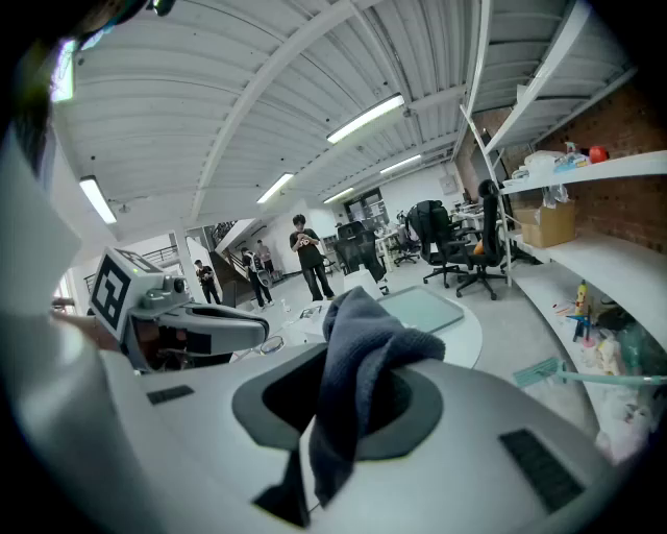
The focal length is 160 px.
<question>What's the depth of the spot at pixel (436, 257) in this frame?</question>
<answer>1.84 m.</answer>
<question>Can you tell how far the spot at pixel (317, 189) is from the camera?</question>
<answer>4.74 m.</answer>
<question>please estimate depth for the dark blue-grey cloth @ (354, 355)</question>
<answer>0.07 m.</answer>
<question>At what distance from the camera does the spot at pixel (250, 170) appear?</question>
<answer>2.59 m.</answer>
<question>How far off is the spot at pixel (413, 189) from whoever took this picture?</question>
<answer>4.68 m.</answer>
